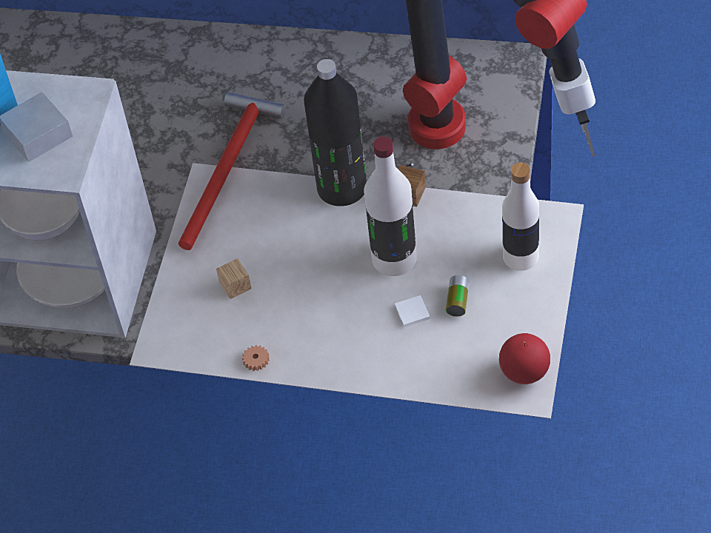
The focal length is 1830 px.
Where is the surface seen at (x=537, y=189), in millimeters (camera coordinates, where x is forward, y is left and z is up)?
(3693, -368, 157)

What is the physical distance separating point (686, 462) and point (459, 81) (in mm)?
1105

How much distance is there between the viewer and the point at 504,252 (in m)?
3.037

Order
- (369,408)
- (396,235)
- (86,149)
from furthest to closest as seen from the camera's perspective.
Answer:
1. (369,408)
2. (396,235)
3. (86,149)

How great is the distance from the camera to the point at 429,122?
10.466 ft

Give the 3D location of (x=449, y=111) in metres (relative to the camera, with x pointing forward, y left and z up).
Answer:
(3.179, -0.163, 0.270)

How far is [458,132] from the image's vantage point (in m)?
3.201

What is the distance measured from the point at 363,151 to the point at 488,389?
477mm

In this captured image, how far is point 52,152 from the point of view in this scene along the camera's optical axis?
2.767 meters

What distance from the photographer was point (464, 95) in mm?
3287

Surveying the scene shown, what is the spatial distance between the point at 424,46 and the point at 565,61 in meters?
0.293

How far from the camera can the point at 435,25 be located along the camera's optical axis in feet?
9.858

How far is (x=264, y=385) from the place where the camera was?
3.989m

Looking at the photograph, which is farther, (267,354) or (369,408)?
(369,408)

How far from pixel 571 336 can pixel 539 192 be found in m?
0.439

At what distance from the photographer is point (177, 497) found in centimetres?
384.1

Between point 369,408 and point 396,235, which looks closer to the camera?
point 396,235
